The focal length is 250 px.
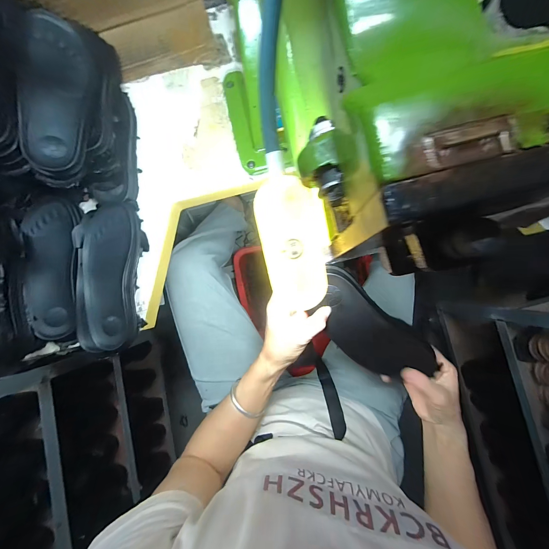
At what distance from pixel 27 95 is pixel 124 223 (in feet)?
0.67

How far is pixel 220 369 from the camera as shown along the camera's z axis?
0.51 meters

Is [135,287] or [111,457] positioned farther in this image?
[111,457]

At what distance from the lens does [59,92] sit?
0.36m

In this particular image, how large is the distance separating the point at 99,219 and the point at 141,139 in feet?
0.53

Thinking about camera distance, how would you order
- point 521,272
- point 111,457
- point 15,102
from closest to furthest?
point 15,102
point 111,457
point 521,272

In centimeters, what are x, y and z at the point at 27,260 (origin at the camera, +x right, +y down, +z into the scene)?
(-40.6, -2.3, 40.3)

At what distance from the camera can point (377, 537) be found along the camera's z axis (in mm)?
212

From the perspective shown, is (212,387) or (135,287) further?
(212,387)

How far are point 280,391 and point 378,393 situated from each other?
7.74 inches

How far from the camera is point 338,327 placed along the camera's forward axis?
0.33m

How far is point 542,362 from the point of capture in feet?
2.10

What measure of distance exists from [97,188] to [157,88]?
21.3 centimetres

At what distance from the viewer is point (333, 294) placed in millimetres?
304

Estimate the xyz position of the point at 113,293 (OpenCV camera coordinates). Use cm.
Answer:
(-24.9, 2.9, 38.0)

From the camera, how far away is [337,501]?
0.23 metres

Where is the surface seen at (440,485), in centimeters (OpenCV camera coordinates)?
(23.7, 30.1, 35.0)

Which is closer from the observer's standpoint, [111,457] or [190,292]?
[190,292]

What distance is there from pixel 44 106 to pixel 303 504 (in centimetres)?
58.7

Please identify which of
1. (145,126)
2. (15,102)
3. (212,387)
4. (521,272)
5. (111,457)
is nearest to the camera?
(15,102)

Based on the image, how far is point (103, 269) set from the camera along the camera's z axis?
392 millimetres

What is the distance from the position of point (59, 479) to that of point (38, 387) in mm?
225

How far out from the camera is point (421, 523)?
22.9cm
